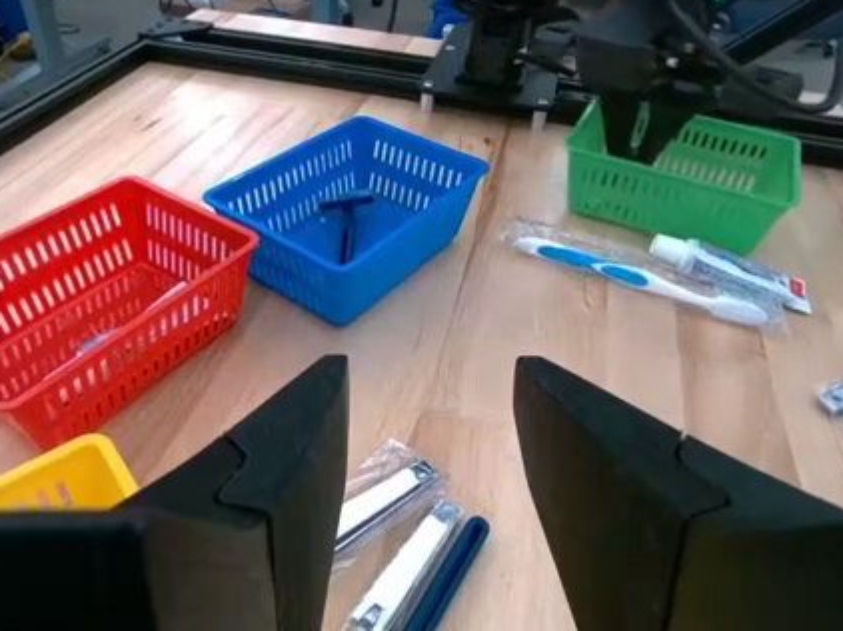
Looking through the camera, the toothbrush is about 0.392 m away.
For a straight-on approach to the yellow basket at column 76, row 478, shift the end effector 0.123 m left and 0.097 m down.
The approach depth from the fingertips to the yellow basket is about 0.103 m.
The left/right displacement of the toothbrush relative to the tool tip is 0.207 m right.
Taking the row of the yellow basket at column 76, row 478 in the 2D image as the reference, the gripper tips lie above it.
